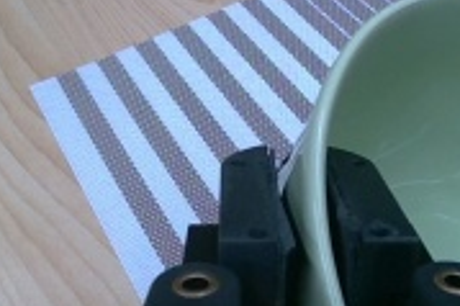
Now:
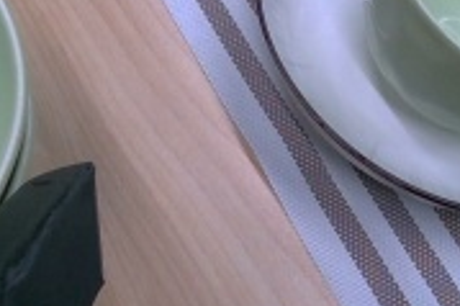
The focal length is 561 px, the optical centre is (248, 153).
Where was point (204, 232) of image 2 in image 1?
out of view
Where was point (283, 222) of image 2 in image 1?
out of view
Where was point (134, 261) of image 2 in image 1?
out of view
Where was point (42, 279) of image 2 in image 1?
on the gripper
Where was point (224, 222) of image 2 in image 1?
out of view
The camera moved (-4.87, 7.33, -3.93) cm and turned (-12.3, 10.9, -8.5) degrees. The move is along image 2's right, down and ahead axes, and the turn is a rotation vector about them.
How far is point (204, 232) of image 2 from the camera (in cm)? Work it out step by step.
In image 1: out of view, so can't triangulate
Depth by eye ≈ 21.3 cm
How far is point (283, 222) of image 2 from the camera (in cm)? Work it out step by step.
In image 1: out of view, so can't triangulate
Depth by eye ≈ 22.2 cm
